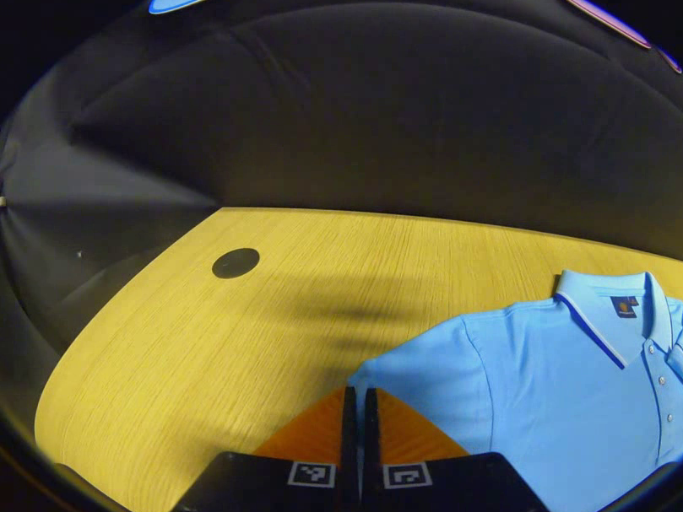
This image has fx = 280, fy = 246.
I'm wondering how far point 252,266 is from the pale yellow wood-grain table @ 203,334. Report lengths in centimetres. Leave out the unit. 8.4
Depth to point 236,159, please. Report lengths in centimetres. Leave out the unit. 27.7
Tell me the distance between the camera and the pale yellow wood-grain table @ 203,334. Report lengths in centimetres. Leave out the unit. 17.9
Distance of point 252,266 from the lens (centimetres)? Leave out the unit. 23.9
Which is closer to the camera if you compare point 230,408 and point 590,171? point 230,408
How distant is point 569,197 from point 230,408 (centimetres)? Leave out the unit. 35.1
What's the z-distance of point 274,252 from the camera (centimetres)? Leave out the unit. 25.5
